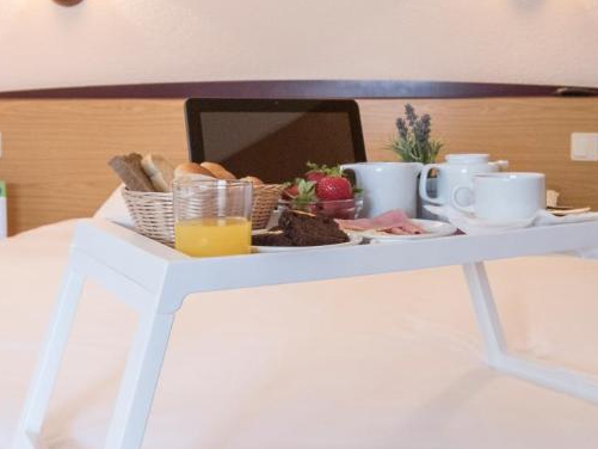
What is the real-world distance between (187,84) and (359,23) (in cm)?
60

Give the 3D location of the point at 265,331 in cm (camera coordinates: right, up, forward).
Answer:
(-5, -17, 140)

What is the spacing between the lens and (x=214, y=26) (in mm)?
2757

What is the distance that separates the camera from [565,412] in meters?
1.03

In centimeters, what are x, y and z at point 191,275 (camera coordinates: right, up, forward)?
(-9, -4, 70)

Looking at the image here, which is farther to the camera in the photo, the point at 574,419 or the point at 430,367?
the point at 430,367

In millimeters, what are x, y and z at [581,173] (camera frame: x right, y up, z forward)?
(857, 156, 2577)

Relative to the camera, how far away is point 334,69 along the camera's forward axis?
8.95 feet

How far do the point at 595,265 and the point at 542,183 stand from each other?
1.08m

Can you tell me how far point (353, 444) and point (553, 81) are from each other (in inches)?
78.1

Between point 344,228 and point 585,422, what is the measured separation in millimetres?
374

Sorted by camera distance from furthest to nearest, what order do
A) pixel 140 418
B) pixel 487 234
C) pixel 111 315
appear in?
pixel 111 315, pixel 487 234, pixel 140 418

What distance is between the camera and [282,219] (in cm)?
82

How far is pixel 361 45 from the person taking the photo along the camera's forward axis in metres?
2.71

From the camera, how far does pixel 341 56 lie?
2.72 meters

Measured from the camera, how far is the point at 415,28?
8.79 ft

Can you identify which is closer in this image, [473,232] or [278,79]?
[473,232]

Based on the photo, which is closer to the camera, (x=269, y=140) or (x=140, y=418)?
(x=140, y=418)

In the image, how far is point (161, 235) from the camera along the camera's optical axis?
32.8 inches

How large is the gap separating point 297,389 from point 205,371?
144 mm

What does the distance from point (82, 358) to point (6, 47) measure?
6.29 feet

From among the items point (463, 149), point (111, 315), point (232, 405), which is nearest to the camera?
point (232, 405)

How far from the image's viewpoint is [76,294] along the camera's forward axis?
0.93 meters
